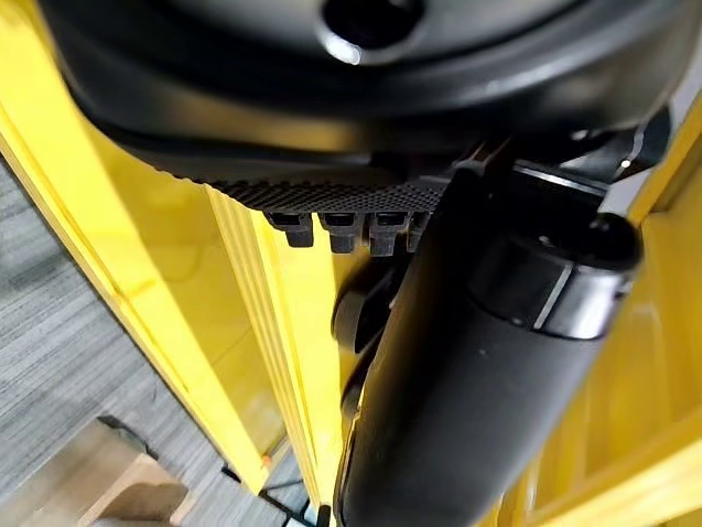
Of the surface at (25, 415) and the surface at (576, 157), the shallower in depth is the surface at (576, 157).
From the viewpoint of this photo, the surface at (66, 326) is 0.741 m away.
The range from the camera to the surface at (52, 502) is 0.691 m.
